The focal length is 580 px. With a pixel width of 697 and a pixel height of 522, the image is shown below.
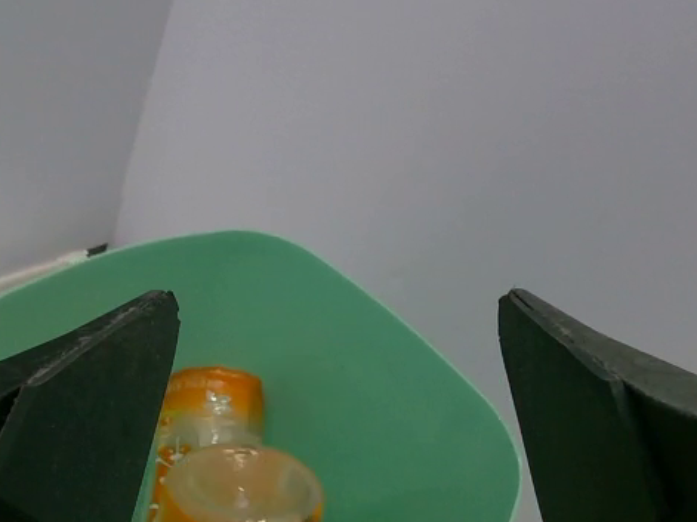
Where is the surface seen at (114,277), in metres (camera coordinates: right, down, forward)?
(-0.110, 0.008, 0.274)

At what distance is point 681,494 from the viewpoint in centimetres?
6.7

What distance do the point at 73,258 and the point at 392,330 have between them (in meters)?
0.45

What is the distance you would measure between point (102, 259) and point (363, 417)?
166 millimetres

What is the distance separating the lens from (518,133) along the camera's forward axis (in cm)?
38.8

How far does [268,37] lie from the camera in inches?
18.66

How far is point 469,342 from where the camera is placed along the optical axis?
0.45 meters

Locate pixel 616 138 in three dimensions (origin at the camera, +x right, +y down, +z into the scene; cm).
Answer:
(16.8, -7.7, 35.5)

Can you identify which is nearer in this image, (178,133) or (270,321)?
(270,321)

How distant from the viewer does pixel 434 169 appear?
43.0 centimetres

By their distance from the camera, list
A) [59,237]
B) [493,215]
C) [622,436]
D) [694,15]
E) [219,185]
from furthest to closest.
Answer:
1. [59,237]
2. [219,185]
3. [493,215]
4. [694,15]
5. [622,436]

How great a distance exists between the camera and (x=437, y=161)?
16.79 inches

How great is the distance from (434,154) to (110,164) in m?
0.35

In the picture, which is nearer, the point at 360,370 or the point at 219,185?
the point at 360,370

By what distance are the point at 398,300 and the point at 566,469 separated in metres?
0.37

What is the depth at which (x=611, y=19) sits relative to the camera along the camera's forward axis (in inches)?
13.23

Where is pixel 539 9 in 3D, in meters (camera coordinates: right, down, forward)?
(0.121, -0.159, 0.357)

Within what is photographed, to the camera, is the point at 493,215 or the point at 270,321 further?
the point at 493,215

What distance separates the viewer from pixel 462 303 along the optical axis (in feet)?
1.47

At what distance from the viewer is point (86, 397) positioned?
104 mm

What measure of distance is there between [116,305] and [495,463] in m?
0.20

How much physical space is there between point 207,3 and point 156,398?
1.471 ft

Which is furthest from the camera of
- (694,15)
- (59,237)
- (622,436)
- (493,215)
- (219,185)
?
(59,237)
